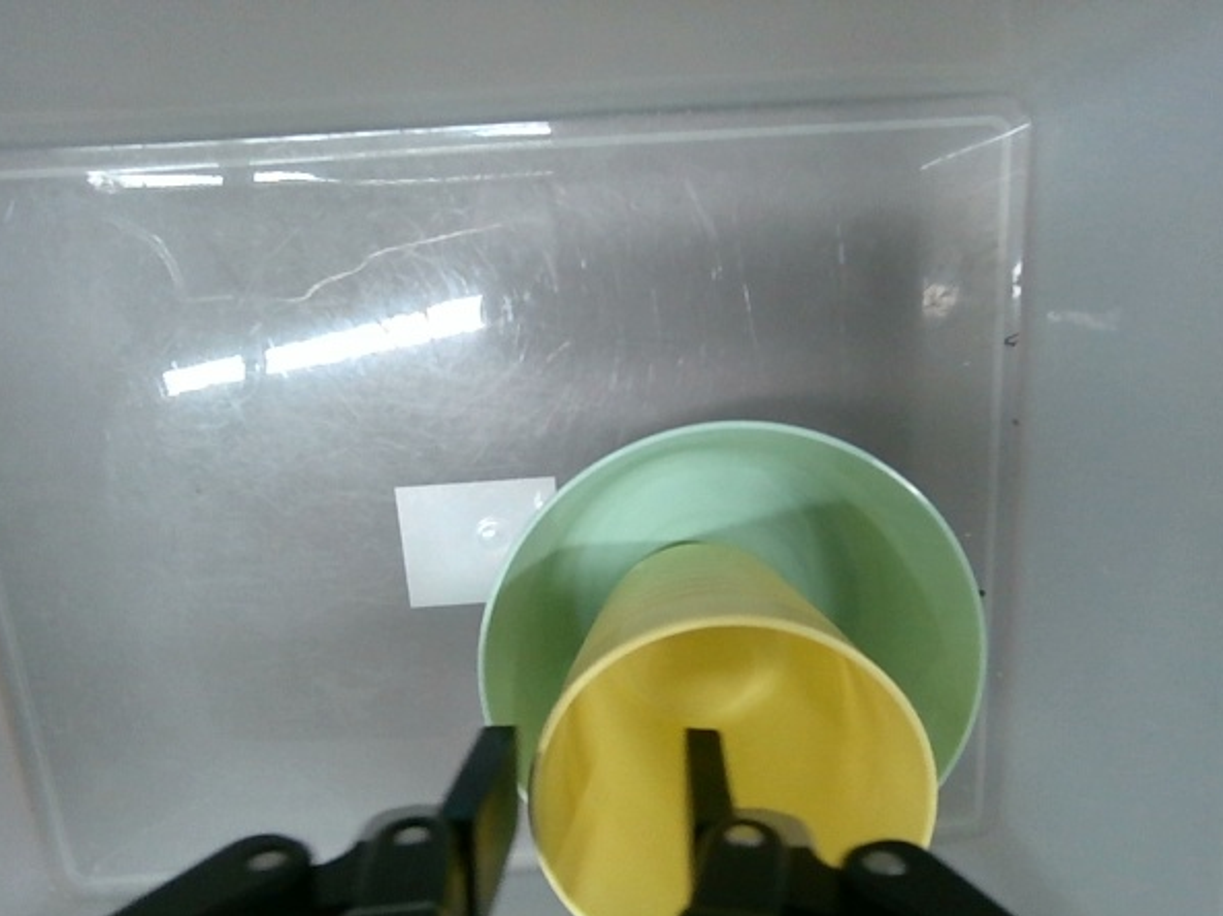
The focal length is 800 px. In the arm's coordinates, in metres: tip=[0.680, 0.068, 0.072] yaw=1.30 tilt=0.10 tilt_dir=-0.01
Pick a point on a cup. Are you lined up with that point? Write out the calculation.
Cup: at (817, 739)
Going straight down, the gripper lands at: (603, 712)
Gap right in the picture ≈ 0.056 m
Gap up in the picture ≈ -0.007 m
Picture right, in the arm's axes = (cos(yaw), sin(yaw)) = (cos(1.30), sin(1.30)) = (0.267, 0.964)
Picture up, in the arm's axes = (-sin(yaw), cos(yaw)) = (-0.964, 0.267)
Move = gap right × picture right + gap up × picture up = 0.056 × (0.267, 0.964) + (-0.007) × (-0.964, 0.267) = (0.022, 0.052) m
New position = tip + move = (0.680, 0.068) + (0.022, 0.052) = (0.702, 0.120) m
Distance to move = √(0.022² + 0.052²) = 0.056 m
Lined up (within 0.02 m)? 0.056 ≥ 0.02, so no
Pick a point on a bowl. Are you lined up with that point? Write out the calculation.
Bowl: at (848, 537)
Going straight down, the gripper lands at: (603, 712)
Gap right in the picture ≈ 0.071 m
Gap up in the picture ≈ 0.038 m
Picture right, in the arm's axes = (cos(yaw), sin(yaw)) = (cos(1.30), sin(1.30)) = (0.267, 0.964)
Picture up, in the arm's axes = (-sin(yaw), cos(yaw)) = (-0.964, 0.267)
Move = gap right × picture right + gap up × picture up = 0.071 × (0.267, 0.964) + 0.038 × (-0.964, 0.267) = (-0.018, 0.079) m
New position = tip + move = (0.680, 0.068) + (-0.018, 0.079) = (0.662, 0.147) m
Distance to move = √((-0.018)² + 0.079²) = 0.081 m
Lined up (within 0.02 m)? 0.081 ≥ 0.02, so no
